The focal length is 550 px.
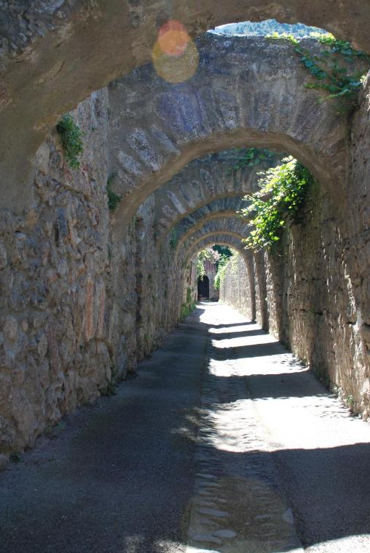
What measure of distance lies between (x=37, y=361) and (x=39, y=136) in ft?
4.43

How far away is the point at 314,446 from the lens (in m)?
3.63

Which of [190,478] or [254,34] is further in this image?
[254,34]

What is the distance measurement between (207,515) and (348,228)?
314 centimetres

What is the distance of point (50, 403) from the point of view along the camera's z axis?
142 inches

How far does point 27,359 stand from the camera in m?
3.21

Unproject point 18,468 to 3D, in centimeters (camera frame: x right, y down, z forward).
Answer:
(-87, 100, 288)

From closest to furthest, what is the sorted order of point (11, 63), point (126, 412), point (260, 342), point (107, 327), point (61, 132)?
1. point (11, 63)
2. point (61, 132)
3. point (126, 412)
4. point (107, 327)
5. point (260, 342)

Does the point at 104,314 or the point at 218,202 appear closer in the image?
the point at 104,314

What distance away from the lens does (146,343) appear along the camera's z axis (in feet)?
27.6

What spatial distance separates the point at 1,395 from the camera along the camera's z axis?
283cm

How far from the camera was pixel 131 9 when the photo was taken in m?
2.57

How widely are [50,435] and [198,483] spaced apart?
107 cm

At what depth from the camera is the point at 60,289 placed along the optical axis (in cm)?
388

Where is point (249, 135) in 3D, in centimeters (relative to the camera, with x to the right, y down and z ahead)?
(68, -151, 578)

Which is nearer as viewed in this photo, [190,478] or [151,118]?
[190,478]

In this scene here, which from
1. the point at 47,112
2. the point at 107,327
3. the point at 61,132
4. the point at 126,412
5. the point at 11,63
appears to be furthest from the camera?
the point at 107,327

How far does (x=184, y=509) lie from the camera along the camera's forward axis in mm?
2491

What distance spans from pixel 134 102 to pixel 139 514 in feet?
15.3

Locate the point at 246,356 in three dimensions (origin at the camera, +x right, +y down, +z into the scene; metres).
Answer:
(1.05, 1.38, 9.39)

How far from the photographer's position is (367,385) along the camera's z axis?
422 centimetres

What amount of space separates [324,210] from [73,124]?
310 cm

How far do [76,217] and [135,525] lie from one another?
264 cm
